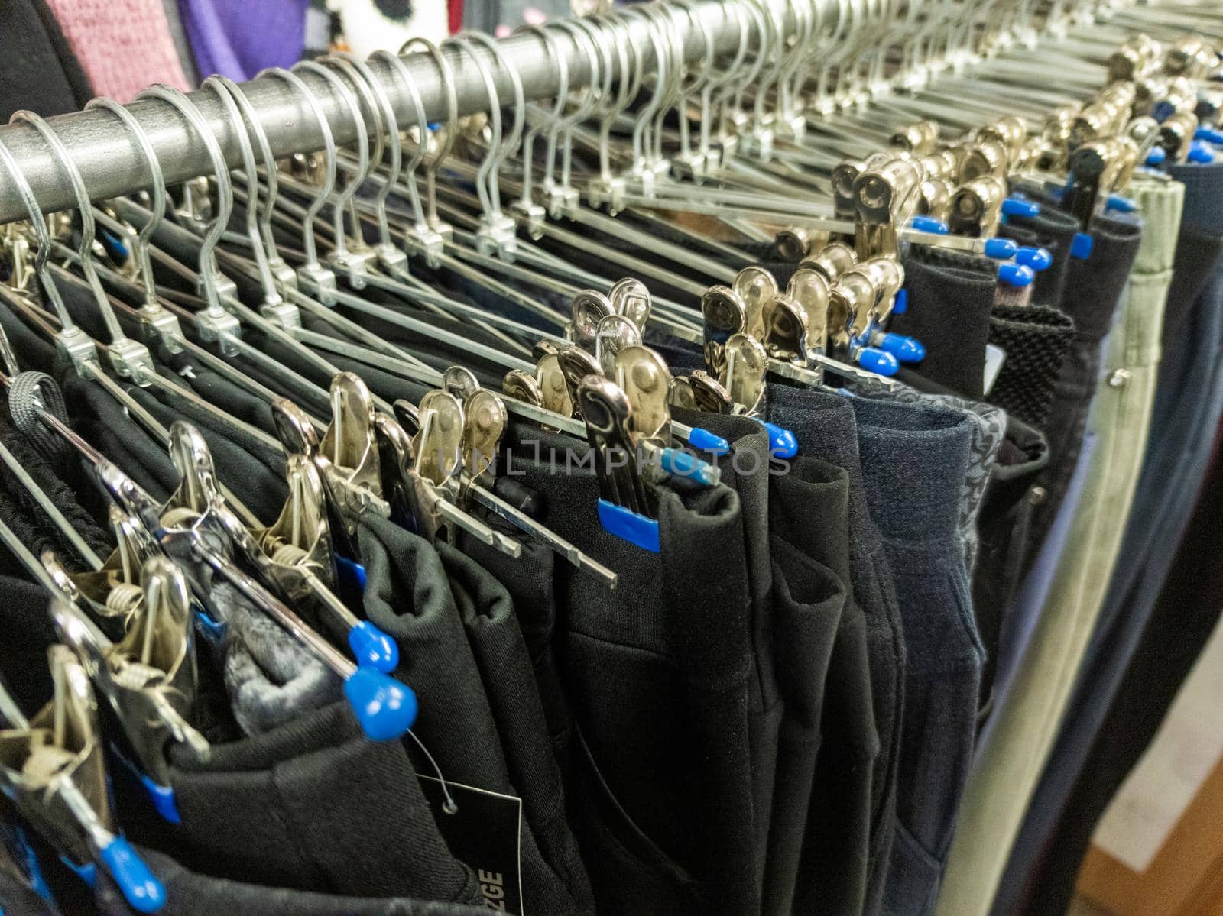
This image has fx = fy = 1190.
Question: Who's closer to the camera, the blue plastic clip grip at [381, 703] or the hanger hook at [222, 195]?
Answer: It looks like the blue plastic clip grip is nearer.

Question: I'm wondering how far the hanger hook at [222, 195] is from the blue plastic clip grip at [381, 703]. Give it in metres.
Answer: It comes to 0.247 metres.

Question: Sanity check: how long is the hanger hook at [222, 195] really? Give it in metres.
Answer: Best guess, 0.099 metres.

